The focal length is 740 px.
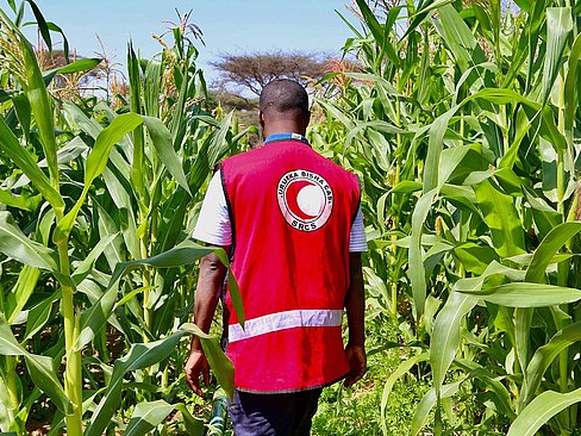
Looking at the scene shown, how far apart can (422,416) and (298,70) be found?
34.5 meters

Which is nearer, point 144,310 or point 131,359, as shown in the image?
point 131,359

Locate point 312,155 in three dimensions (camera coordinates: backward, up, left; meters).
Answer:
(-2.21, 0.19, -0.07)

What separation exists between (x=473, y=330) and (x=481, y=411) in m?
0.40

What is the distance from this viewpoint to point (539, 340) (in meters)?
2.33

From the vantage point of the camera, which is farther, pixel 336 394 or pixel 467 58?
pixel 336 394

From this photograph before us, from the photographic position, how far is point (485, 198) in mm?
1990

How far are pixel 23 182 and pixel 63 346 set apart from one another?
2.30 ft

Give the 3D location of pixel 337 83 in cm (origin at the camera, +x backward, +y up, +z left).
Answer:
(-562, 102, -36)

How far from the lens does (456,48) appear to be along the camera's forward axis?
2534 mm

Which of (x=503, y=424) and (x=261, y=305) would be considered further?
(x=503, y=424)

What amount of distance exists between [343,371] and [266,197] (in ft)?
2.06

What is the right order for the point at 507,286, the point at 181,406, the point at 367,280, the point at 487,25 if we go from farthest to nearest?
1. the point at 367,280
2. the point at 487,25
3. the point at 181,406
4. the point at 507,286

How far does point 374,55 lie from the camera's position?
399 cm

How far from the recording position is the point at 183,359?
11.8ft

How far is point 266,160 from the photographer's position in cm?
214

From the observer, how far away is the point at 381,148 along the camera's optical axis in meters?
3.72

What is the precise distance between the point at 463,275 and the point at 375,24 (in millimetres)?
992

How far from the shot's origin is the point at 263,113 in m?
2.28

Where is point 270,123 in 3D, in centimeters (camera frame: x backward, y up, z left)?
(-225, 29, 6)

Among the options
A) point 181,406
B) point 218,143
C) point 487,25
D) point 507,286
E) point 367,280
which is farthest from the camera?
point 367,280

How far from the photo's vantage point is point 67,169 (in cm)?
286

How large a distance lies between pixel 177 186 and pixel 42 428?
129cm
